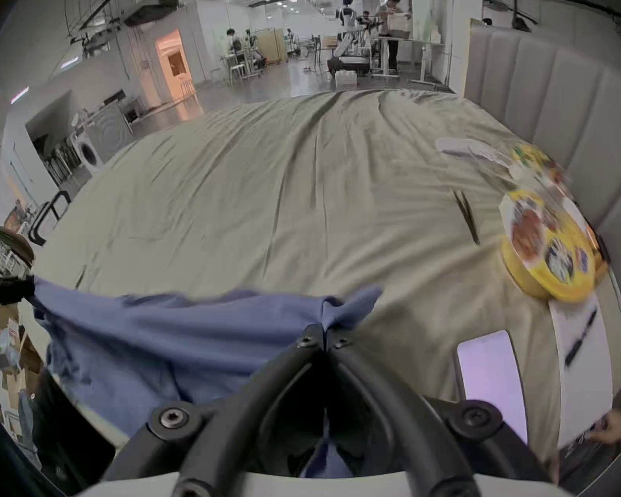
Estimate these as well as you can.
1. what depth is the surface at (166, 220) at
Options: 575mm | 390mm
390mm
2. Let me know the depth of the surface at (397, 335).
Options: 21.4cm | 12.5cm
21.4cm
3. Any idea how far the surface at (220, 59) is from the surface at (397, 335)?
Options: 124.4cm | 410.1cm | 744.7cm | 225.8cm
744.7cm
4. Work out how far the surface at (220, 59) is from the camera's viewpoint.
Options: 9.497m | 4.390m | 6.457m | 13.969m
4.390m
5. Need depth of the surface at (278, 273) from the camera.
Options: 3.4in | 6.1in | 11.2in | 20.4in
11.2in
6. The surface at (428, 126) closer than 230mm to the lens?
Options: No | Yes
No
